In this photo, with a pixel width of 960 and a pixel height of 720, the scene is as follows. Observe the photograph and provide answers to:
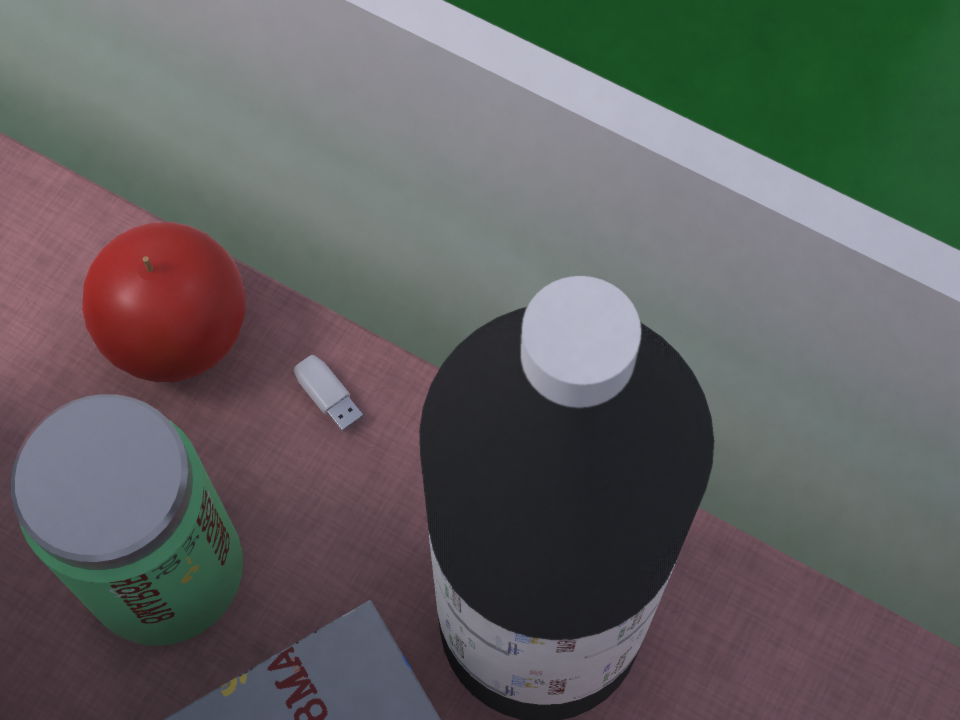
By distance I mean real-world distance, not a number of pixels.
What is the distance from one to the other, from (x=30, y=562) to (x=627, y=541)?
13.65 inches

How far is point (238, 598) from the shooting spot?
0.689 m

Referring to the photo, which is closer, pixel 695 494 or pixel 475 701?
pixel 695 494

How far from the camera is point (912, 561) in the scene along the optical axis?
0.834 m

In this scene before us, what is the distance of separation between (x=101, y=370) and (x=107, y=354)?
0.136 ft

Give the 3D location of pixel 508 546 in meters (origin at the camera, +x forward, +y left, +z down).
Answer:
(0.450, -0.008, 0.053)

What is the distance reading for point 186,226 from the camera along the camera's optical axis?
0.701 m

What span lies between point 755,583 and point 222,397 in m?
0.255

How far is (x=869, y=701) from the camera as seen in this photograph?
0.671 m

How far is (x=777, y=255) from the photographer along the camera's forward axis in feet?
2.101

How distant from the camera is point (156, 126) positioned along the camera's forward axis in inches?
34.75

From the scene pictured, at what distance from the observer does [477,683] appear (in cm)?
64.1

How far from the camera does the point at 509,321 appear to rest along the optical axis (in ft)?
1.519

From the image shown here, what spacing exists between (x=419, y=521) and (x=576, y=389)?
1.041ft

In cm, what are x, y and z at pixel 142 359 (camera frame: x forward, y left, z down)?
(68.3, 14.6, 0.0)

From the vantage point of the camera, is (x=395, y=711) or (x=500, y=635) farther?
(x=395, y=711)

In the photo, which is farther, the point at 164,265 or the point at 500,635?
the point at 164,265
